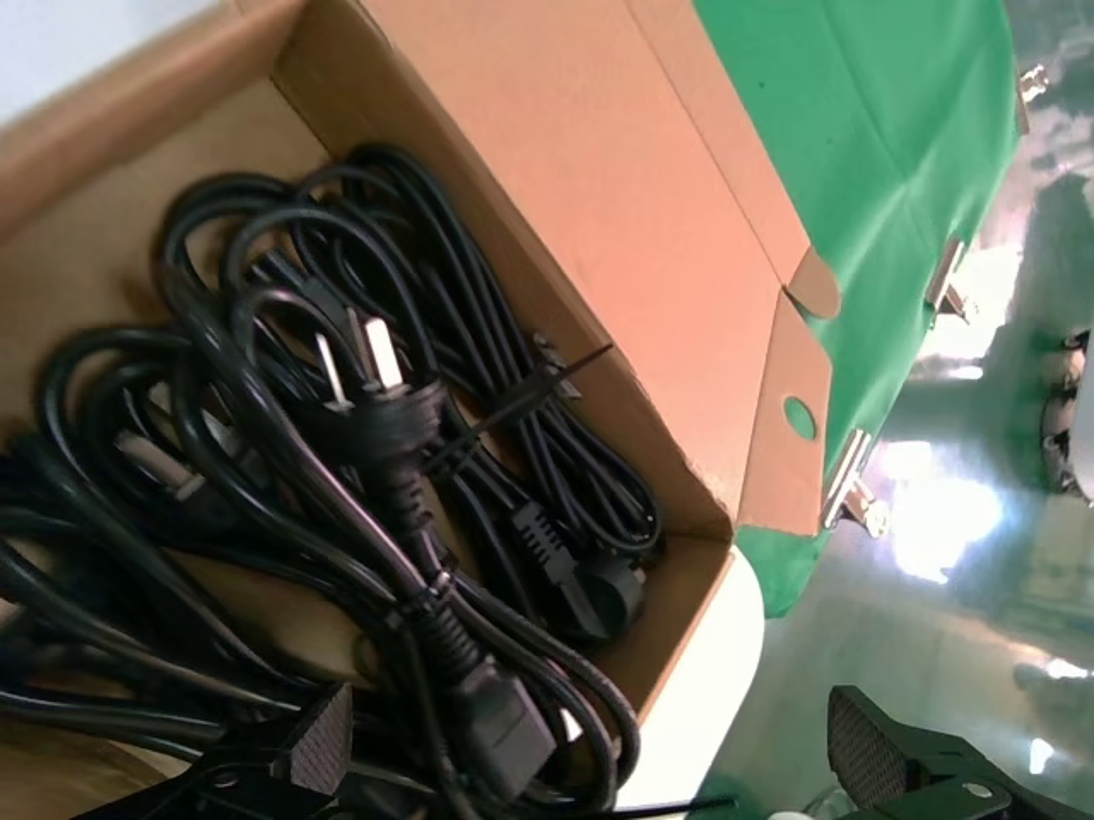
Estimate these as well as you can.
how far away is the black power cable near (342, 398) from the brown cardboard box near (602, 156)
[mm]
158 millimeters
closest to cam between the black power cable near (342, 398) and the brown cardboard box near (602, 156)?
the black power cable
